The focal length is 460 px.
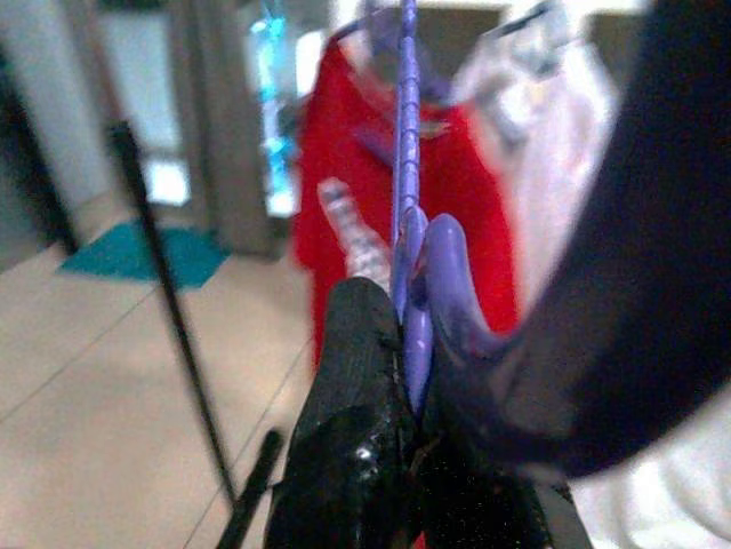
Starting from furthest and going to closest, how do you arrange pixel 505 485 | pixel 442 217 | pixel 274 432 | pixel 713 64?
pixel 274 432 → pixel 442 217 → pixel 505 485 → pixel 713 64

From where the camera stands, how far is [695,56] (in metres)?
0.047

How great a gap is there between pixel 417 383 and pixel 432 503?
18 mm

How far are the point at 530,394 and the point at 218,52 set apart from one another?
128.0 centimetres

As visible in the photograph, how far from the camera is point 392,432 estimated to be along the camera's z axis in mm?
63

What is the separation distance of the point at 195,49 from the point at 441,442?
4.324 ft

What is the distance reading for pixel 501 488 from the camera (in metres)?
0.067

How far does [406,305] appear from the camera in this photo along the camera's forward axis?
0.295 ft

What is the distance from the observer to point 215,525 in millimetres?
832

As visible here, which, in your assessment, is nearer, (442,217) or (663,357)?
(663,357)

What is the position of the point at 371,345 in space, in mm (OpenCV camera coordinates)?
(1, 12, 70)

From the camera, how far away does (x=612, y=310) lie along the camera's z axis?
5.6cm

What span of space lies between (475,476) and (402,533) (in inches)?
0.58

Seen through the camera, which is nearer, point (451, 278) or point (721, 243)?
point (721, 243)

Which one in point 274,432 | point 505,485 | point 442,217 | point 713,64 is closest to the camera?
point 713,64

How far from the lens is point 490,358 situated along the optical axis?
0.071 meters

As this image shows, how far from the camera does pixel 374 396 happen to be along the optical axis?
0.065m

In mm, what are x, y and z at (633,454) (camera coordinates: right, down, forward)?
(35, 24, 60)

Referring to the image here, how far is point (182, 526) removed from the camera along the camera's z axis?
2.712 ft

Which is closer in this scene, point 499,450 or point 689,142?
point 689,142

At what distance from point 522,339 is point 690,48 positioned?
3.9cm

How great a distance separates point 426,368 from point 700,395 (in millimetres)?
37

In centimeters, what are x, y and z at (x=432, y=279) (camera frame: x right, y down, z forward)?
(1.2, 0.2, 8.2)
